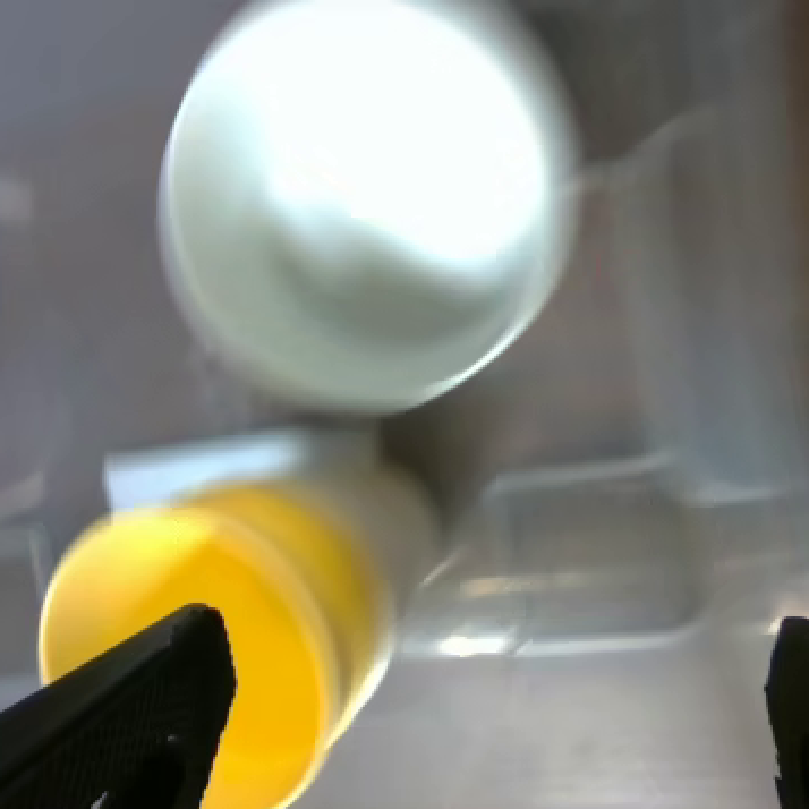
Input: Which way should I jog the tool to line it up with the container at (635, 463), left or right?
Output: right
Input: how far till the fingertips are even with the container at (635, 463)
I need it in cm. Digits only.
Output: 17.0
